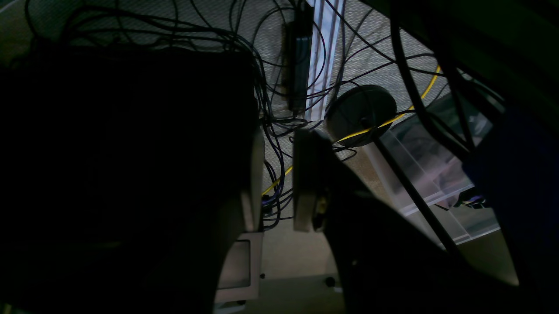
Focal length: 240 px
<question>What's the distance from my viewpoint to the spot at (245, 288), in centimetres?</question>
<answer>around 33.8 centimetres</answer>
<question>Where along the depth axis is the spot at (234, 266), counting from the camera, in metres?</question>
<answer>around 0.293 metres</answer>
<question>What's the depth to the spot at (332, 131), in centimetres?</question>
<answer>around 72.5 centimetres</answer>
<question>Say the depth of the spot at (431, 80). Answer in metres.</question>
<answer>around 0.685 metres</answer>
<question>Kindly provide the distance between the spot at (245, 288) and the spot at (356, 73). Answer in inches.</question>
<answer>around 22.6 inches</answer>
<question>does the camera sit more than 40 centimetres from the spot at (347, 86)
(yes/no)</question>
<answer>yes</answer>
